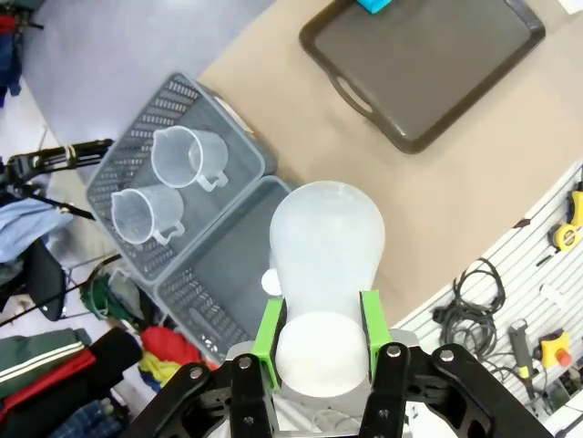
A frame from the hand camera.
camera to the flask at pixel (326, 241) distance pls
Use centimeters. Approximately 17.6 centimeters.
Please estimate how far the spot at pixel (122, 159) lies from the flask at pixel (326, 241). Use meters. Approximately 0.511 meters.
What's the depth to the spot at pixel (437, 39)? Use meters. Approximately 0.471 meters.
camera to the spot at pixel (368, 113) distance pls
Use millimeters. Approximately 501 millimeters.
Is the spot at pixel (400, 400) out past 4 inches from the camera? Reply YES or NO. NO.
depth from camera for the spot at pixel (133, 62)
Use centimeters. Approximately 152.4 centimeters.
